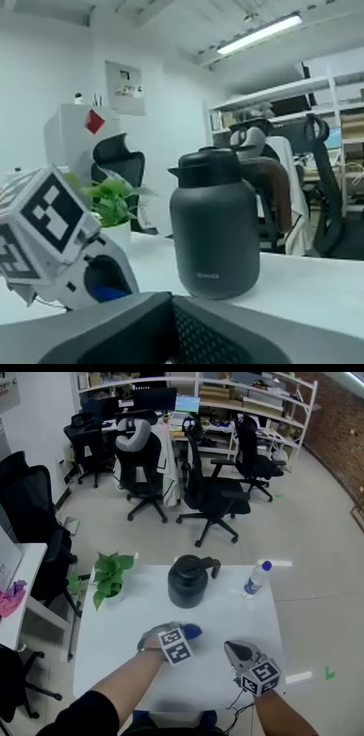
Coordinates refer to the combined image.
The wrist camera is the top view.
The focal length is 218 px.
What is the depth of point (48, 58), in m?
1.755
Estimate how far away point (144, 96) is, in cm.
246.8
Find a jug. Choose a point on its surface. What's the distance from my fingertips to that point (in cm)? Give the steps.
Where the fingertips would meet: pixel (163, 288), depth ≈ 10.7 cm
Jug: pixel (214, 224), depth ≈ 28.0 cm
Forward = object depth - fingertip depth = 28.0 - 10.7 = 17.3 cm
Right of the fingertips ≈ 5.4 cm
Down from the fingertips ≈ -0.3 cm
Distance = √(forward² + right² + down²) = √(17.3² + 5.4² + (-0.3)²) = 18.1 cm
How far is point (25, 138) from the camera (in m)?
1.643
